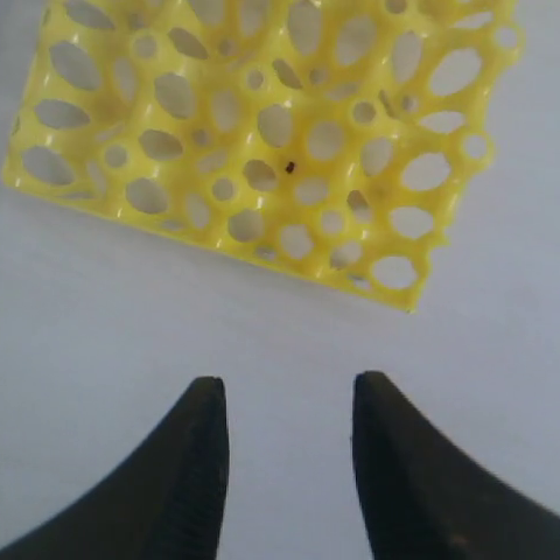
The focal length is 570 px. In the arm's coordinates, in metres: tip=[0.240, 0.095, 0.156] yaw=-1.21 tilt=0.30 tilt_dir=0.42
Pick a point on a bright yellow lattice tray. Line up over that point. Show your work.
Bright yellow lattice tray: pixel (302, 139)
Where the gripper would land: (284, 303)
Gap right in the image ≈ 0.007 m
Gap up in the image ≈ 0.083 m
Image right, in the arm's axes = (cos(yaw), sin(yaw)) = (cos(-1.21), sin(-1.21)) = (0.353, -0.936)
Image up, in the arm's axes = (-sin(yaw), cos(yaw)) = (0.936, 0.353)
Move = gap right × image right + gap up × image up = 0.007 × (0.353, -0.936) + 0.083 × (0.936, 0.353) = (0.080, 0.023) m
Target = tip + move = (0.240, 0.095) + (0.080, 0.023) = (0.320, 0.118) m
Length of the move = √(0.080² + 0.023²) = 0.083 m
Lined up before the move (within 0.02 m)? 0.083 ≥ 0.02, so no
